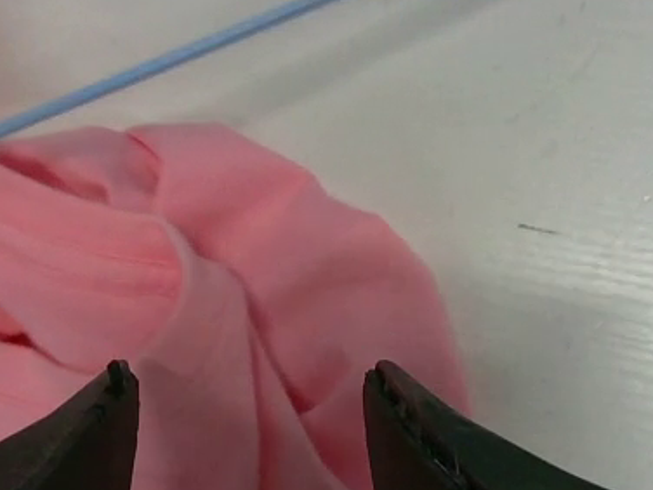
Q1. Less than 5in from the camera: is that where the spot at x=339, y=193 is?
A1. no

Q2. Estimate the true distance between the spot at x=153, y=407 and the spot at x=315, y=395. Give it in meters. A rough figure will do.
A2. Just about 0.04m.

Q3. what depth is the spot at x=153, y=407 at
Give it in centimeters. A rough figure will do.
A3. I'd say 17cm.

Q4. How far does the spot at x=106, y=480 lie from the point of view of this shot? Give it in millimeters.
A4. About 111mm.

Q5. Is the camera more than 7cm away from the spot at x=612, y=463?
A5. yes

